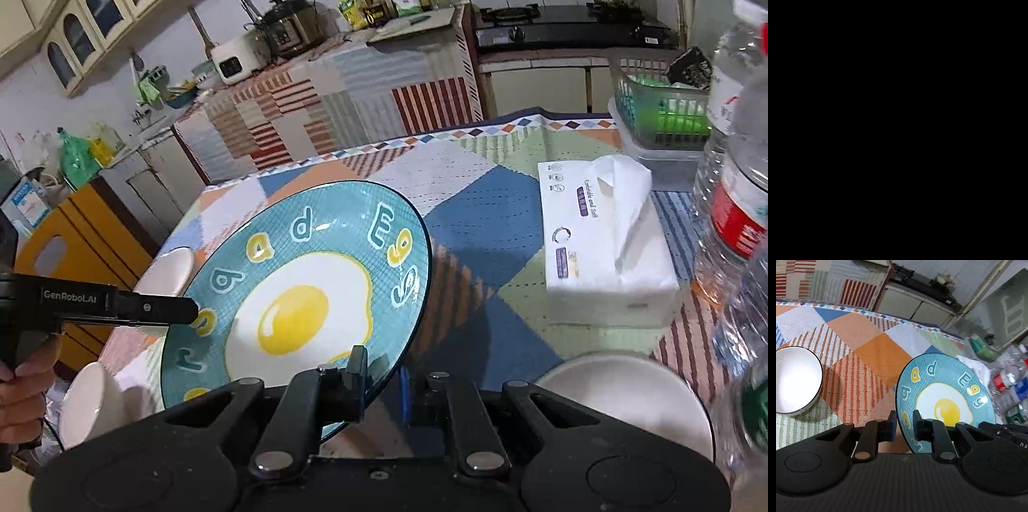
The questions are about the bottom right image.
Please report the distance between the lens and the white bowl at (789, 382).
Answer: 8.0 inches
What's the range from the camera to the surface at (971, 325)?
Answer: 37.8 inches
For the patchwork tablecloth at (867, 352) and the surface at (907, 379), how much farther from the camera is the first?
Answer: 5.9 inches
